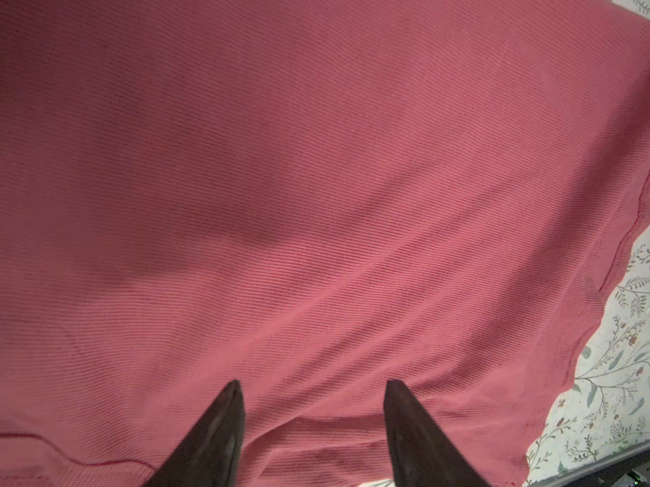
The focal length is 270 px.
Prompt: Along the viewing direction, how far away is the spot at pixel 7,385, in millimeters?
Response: 120

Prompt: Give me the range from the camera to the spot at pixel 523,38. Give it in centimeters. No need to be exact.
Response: 15

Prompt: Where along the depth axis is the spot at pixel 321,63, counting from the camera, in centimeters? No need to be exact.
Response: 13

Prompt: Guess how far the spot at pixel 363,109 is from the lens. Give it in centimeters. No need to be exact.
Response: 14

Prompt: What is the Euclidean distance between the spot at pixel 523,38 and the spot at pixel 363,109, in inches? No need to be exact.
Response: 4

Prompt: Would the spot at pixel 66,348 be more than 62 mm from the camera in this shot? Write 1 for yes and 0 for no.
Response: 1

